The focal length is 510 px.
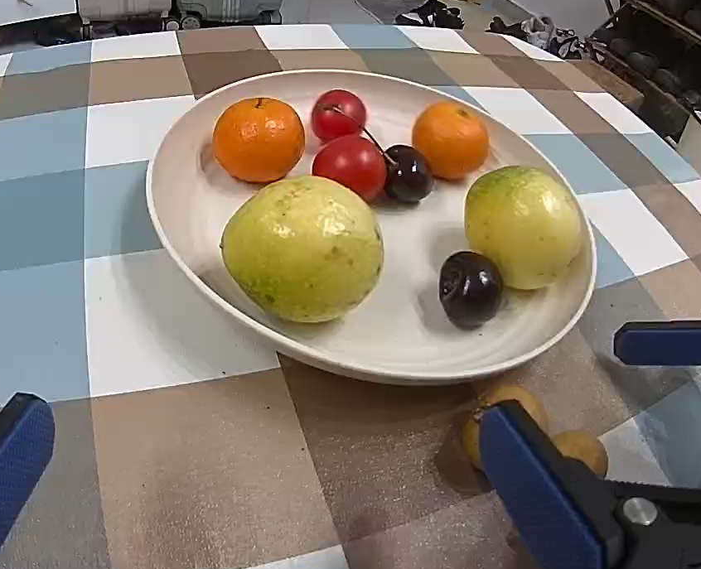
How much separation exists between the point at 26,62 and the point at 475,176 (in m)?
0.402

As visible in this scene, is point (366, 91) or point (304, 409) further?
point (366, 91)

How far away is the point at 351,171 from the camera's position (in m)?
0.271

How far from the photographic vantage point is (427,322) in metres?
0.250

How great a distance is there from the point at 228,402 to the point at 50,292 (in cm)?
10.6

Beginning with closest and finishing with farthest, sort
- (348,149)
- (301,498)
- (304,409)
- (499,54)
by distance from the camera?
(301,498), (304,409), (348,149), (499,54)

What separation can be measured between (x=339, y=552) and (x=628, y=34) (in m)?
2.375

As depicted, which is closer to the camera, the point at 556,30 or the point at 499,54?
the point at 499,54

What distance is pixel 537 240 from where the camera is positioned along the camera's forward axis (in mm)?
237

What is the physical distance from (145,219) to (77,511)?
163 millimetres

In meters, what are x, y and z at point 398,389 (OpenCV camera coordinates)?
(0.022, 0.047, 0.226)

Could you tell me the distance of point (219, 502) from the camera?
17.6 centimetres

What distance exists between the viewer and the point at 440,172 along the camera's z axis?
314 mm

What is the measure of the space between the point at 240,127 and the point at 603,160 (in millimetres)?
333

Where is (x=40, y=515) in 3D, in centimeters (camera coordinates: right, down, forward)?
(-11.2, 9.1, 15.2)

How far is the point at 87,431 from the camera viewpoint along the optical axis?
0.180 m

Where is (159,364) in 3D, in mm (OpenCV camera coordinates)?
(-82, 35, 209)

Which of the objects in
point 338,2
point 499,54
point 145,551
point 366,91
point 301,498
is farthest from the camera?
point 338,2

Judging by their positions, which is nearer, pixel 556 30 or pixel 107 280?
pixel 107 280

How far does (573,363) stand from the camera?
0.256 meters

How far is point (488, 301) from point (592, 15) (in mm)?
2897

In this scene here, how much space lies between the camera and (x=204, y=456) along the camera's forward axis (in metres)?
0.186

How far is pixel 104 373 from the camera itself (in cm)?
19.9
